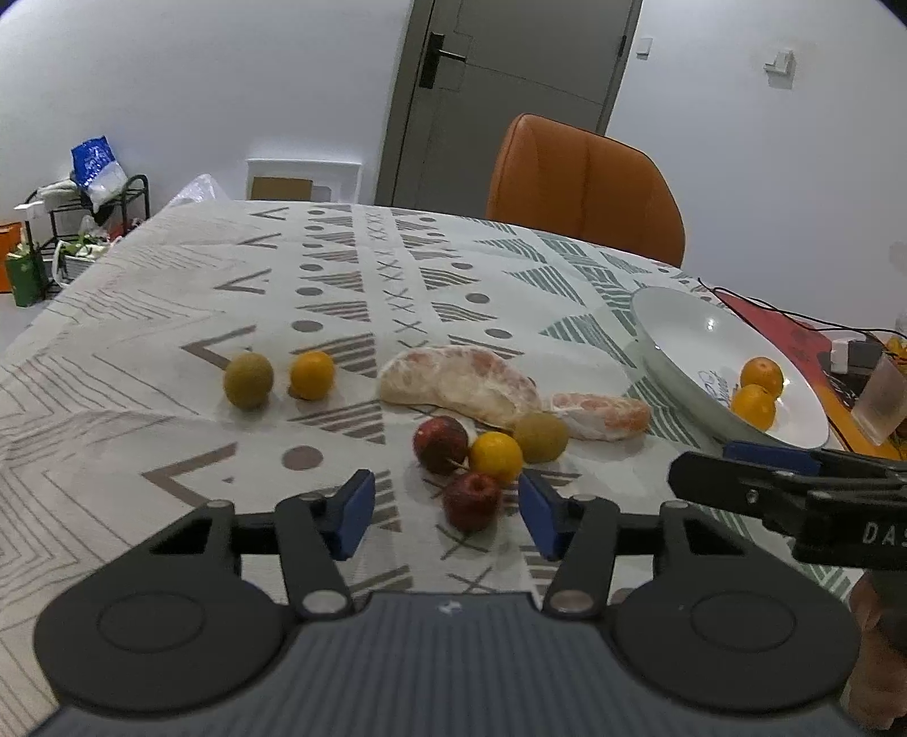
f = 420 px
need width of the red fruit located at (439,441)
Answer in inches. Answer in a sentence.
It's about 0.9 inches across.
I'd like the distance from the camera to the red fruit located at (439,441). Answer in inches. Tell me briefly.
7.0 inches or so.
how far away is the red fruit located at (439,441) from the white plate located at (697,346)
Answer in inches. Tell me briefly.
Around 11.4 inches, point to point.
